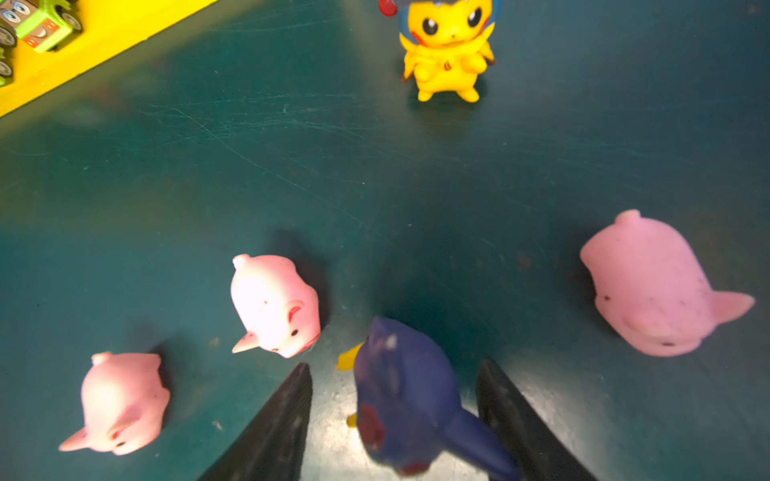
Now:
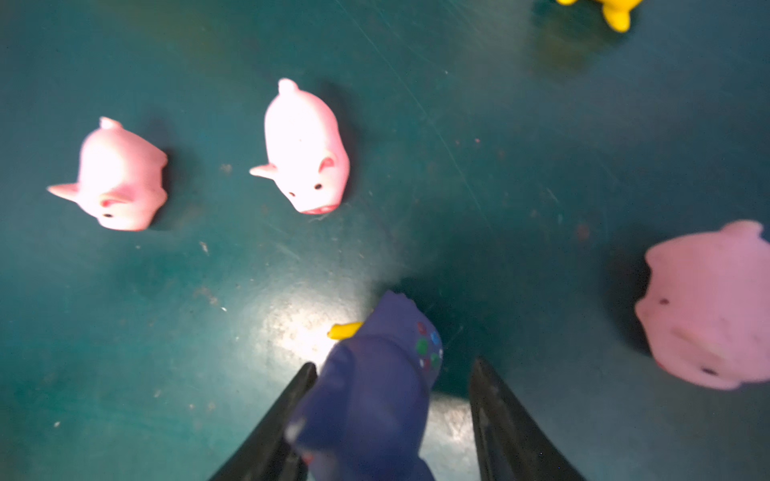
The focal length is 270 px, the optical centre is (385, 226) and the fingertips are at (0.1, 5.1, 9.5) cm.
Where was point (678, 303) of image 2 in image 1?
[615, 297]
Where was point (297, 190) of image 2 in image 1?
[279, 345]
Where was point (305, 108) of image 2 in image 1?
[261, 274]
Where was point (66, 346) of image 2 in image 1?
out of view
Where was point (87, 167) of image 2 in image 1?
[90, 409]
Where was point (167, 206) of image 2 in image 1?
[172, 403]
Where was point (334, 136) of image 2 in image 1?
[293, 282]
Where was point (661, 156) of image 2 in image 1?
[551, 174]
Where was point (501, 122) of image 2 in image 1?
[421, 202]
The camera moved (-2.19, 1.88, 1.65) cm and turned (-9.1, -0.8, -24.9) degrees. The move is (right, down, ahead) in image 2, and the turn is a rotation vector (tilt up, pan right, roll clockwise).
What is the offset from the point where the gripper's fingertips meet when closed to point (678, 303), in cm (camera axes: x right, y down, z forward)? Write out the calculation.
Same point in image 1: (615, 297)
Lens distortion: small
Corrected for the turn = (615, 297) rotated by (9.1, 0.8, 24.9) degrees = (568, 340)
Parallax in x = 568 - 678 = -110 px
Pixels from centre = 568 - 385 = 183 px
Depth = (focal length * move right - pixels from centre * move ahead) / parallax = (270 * (-2.19) - 183 * 1.65) / (-110) = (-591.3 - 301.95) / (-110) = -893.25 / (-110) = 8.1 cm
Right of the camera = (x - centre x) * depth / focal length = (678 - 385) * 8.1 / 270 = 8.8 cm
Down from the camera = (y - centre y) * depth / focal length = (303 - 226) * 8.1 / 270 = 2.3 cm
Offset = (right, down, depth) - fingertips = (8.8, 2.3, 8.1) - (0.1, 5.1, 9.5) = (8.7, -2.8, -1.4) cm
If I closed now, would that point be between the fingertips? no
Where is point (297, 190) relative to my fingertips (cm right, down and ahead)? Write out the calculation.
Same point in image 1: (279, 345)
Lens distortion: small, but non-square pixels can throw off triangulation
Depth: about 10.4 cm
Right of the camera = (x - centre x) * depth / focal length = (297 - 385) * 10.4 / 270 = -3.4 cm
Down from the camera = (y - centre y) * depth / focal length = (190 - 226) * 10.4 / 270 = -1.4 cm
Offset = (right, down, depth) - fingertips = (-3.4, -1.4, 10.4) - (0.1, 5.1, 9.5) = (-3.5, -6.5, 0.9) cm
If I closed now, would that point be between the fingertips? no
